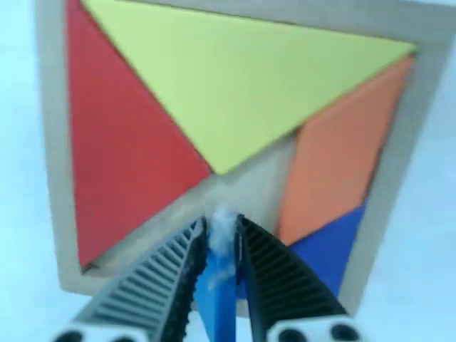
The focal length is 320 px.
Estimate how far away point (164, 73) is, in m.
0.103
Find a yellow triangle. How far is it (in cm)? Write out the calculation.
Position in the image: (238, 81)
Opposite edges: (226, 171), (249, 19)
Apparent size = sqrt((249 - 226)^2 + (171 - 19)^2) = 154 px
Physical size ≈ 4.8 cm
Depth = focal length * physical size / apparent size = 320 * 4.8 / 154 = 10.0 cm
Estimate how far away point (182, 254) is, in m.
0.104
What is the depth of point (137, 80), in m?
0.104
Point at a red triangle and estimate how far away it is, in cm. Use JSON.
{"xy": [135, 162], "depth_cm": 11.5}
